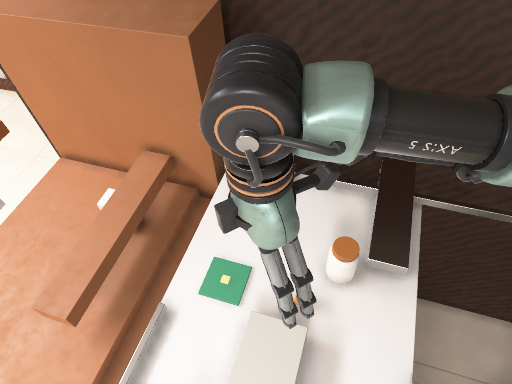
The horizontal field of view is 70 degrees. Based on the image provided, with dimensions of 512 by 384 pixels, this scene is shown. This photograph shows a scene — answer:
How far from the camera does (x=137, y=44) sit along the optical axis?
807mm

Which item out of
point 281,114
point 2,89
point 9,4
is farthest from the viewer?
point 2,89

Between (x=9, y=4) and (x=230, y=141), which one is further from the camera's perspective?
(x=9, y=4)

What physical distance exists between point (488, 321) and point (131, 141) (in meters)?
1.690

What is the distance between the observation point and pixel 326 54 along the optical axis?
94.1 centimetres

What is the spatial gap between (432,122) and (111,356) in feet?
2.914

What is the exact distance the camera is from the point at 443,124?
0.790 feet

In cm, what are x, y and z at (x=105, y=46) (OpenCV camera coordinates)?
(-34.5, -33.4, 84.0)

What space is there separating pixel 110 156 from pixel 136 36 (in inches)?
19.71

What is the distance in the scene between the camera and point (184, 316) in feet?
2.673

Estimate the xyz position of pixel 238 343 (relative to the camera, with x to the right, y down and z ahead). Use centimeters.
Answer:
(-3.7, 31.9, 77.3)

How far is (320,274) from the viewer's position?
862 millimetres

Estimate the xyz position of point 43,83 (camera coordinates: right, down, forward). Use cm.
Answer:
(-58.6, -29.9, 101.1)

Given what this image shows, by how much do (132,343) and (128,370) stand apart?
0.183 metres

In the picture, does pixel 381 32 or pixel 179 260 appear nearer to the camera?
pixel 381 32

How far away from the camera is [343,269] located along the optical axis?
78.8cm

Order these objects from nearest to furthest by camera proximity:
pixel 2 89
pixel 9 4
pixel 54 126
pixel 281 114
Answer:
pixel 281 114, pixel 9 4, pixel 54 126, pixel 2 89

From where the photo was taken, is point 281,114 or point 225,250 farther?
point 225,250

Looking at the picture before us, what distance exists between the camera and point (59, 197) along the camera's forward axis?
3.792ft

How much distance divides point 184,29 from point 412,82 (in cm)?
57.1

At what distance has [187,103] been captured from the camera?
0.897 m

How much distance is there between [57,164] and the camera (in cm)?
124.9

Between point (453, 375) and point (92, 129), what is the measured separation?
1.672 m
